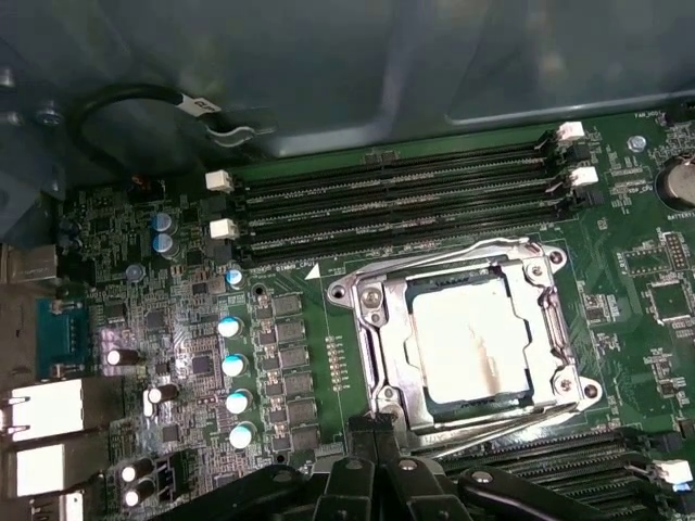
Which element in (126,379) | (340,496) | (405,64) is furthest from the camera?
(126,379)

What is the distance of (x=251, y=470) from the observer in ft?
0.54

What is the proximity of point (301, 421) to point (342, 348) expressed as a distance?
0.03 metres

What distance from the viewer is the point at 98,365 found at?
16.9cm

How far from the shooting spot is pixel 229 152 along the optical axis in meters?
0.18

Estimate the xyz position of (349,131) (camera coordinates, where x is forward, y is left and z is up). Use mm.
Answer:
(184, -2, 57)

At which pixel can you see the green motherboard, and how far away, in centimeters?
(289,326), 16.9 centimeters

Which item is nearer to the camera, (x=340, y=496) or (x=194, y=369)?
(x=340, y=496)

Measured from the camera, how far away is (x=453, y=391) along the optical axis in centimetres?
16.4

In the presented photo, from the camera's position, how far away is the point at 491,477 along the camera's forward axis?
0.10m

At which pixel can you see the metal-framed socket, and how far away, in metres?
(376,326), 0.173 metres

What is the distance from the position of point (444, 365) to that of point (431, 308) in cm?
2.2

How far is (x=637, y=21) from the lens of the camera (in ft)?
0.46

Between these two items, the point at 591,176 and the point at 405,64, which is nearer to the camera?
the point at 405,64

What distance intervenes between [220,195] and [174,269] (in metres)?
0.04

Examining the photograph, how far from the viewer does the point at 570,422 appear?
0.556 feet

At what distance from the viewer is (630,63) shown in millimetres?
165

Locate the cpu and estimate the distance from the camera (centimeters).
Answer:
[469, 339], 16.8 centimeters

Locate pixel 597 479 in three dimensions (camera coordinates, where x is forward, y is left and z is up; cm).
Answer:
(16.2, -9.6, -8.2)

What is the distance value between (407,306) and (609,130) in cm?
12.8
